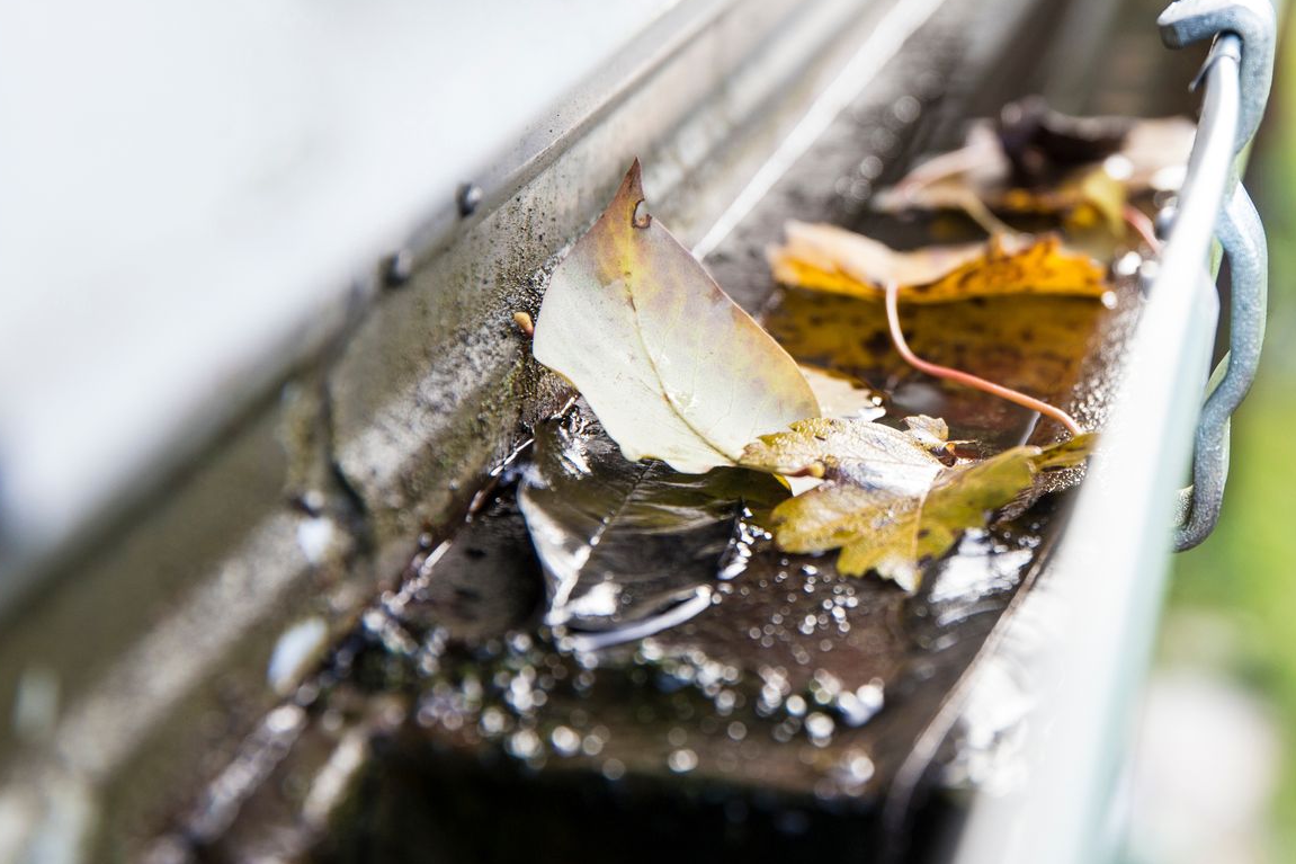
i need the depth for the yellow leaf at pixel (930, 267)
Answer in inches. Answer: 15.0 in
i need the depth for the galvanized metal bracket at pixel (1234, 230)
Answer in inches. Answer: 11.7 in
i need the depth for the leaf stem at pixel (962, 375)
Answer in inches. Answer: 13.7 in
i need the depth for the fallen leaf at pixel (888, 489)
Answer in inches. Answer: 12.3 in
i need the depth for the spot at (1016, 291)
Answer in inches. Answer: 15.1 in
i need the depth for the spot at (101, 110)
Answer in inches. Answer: 8.3 in
